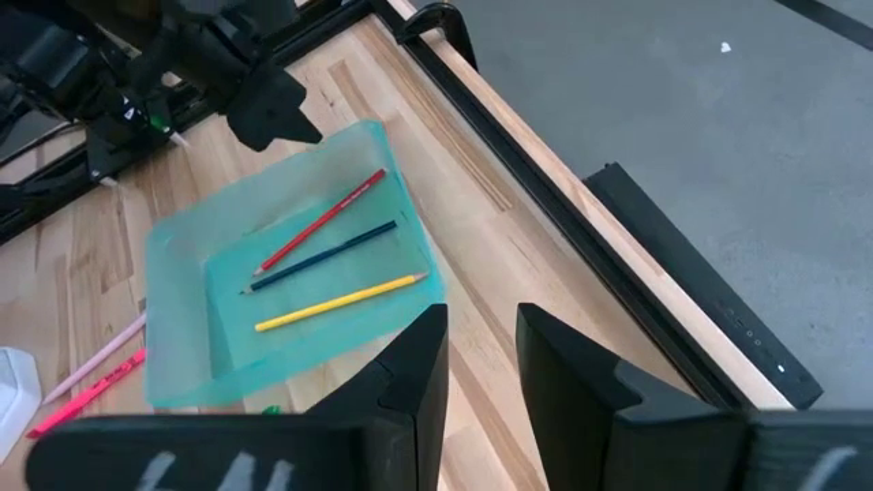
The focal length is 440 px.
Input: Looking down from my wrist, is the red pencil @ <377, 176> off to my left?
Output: Yes
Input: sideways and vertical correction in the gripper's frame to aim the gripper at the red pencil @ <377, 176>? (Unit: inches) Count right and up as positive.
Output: [-3.3, -1.6]
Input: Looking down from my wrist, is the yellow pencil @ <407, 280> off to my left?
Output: Yes
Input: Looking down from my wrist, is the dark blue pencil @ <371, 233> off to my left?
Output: Yes
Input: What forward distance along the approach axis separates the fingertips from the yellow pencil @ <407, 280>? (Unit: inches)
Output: 10.8
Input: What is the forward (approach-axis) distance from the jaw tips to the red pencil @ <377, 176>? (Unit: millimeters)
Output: 374
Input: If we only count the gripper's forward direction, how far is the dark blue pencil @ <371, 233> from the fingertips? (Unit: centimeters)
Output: 32.3
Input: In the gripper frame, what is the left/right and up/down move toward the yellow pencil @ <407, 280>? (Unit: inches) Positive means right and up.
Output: [-1.8, -4.6]
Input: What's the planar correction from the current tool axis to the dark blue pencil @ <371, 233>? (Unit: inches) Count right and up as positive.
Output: [-3.3, -3.4]
